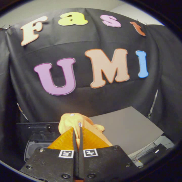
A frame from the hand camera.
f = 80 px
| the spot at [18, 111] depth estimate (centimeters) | 45.8 |
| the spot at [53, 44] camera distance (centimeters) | 43.7 |
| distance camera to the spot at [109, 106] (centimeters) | 70.3 |
